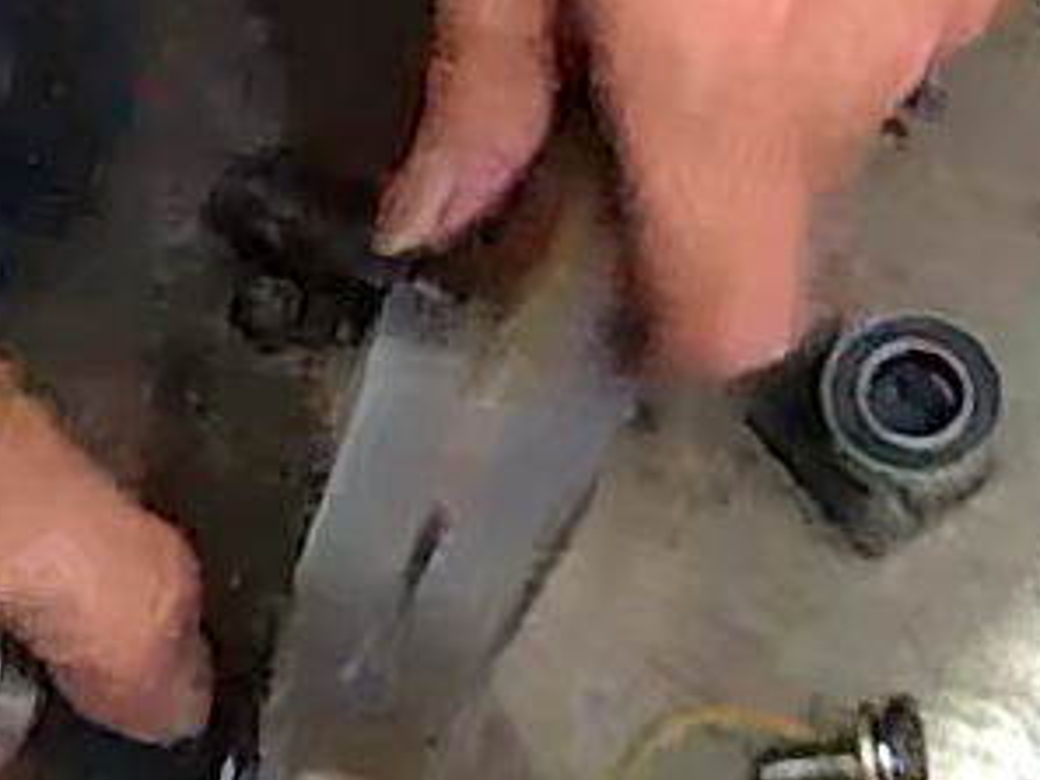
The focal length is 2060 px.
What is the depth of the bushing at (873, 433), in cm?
35.9
